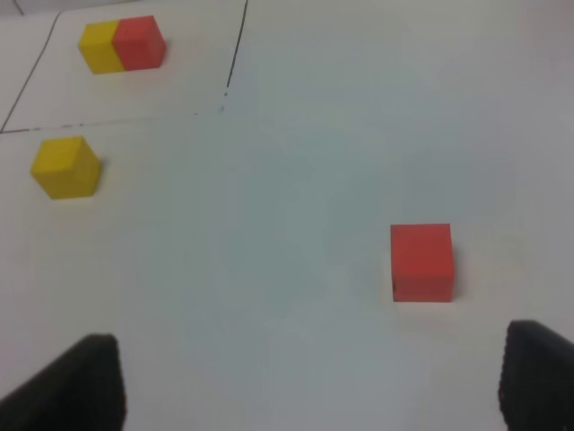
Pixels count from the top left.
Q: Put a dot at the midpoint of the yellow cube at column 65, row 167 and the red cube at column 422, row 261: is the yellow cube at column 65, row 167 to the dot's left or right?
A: Left
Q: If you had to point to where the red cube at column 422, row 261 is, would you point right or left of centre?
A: Right
